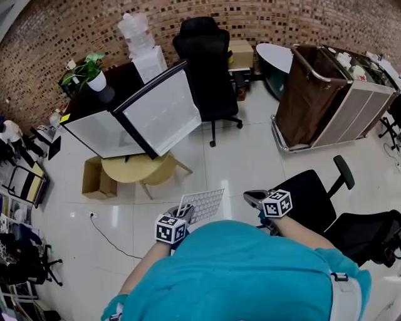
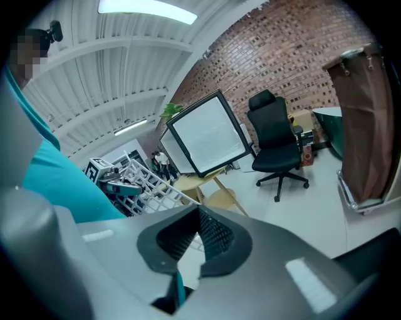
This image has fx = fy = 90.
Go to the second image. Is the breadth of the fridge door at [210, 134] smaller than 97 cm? yes
